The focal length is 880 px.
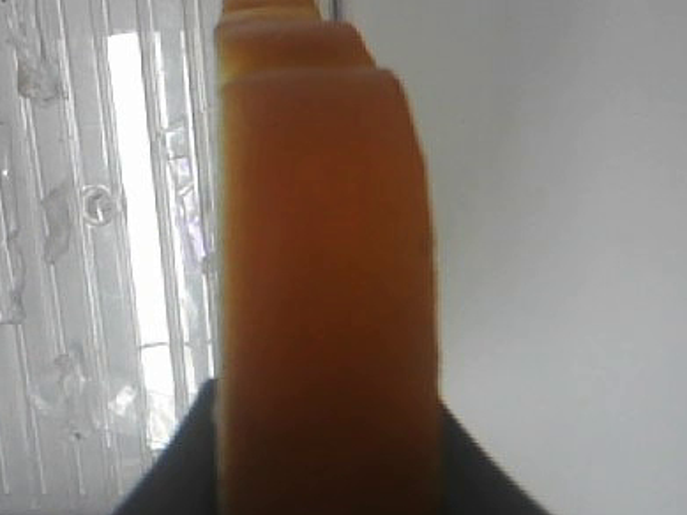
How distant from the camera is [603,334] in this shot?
0.223 m

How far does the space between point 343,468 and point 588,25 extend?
0.150 metres

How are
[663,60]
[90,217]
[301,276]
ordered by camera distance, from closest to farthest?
[301,276] < [663,60] < [90,217]

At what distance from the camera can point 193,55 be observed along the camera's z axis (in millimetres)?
207

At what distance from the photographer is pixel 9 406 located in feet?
0.792

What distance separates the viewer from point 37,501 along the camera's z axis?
0.251m

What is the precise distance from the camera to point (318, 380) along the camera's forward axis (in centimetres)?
7.7

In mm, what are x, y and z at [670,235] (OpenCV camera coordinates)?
(77, -5, 214)

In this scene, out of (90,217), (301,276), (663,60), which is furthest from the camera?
(90,217)

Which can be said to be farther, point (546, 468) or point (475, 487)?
point (546, 468)

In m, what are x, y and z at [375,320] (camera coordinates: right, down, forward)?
(0.003, 0.005, 0.077)

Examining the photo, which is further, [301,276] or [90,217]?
[90,217]

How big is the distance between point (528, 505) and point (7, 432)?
194mm

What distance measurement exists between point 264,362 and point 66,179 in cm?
15.9

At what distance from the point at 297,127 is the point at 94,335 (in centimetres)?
17.0

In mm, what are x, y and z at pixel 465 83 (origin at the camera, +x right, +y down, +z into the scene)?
(28, -40, 205)

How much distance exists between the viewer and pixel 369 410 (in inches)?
3.06

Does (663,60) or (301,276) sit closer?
(301,276)

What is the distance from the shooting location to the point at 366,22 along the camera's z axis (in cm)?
20.2

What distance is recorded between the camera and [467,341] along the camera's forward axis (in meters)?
0.226

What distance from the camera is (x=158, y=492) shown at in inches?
3.46

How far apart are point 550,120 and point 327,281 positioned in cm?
14.4

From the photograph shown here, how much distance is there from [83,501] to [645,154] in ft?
0.574
